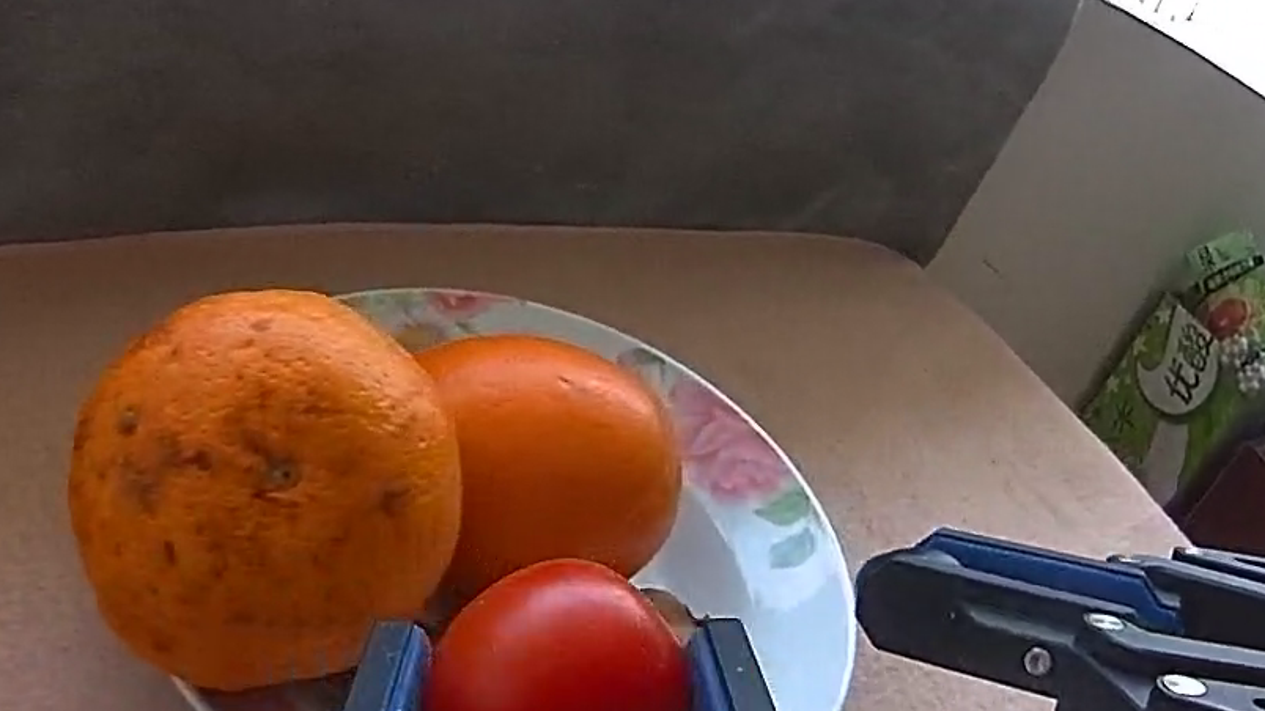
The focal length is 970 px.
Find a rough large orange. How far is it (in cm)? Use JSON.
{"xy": [266, 483], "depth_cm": 14.9}
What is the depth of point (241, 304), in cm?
16.3
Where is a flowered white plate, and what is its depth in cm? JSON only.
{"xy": [748, 548], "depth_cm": 25.8}
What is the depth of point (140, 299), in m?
0.28
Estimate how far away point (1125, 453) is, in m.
0.72
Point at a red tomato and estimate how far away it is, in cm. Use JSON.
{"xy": [556, 689], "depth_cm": 10.5}
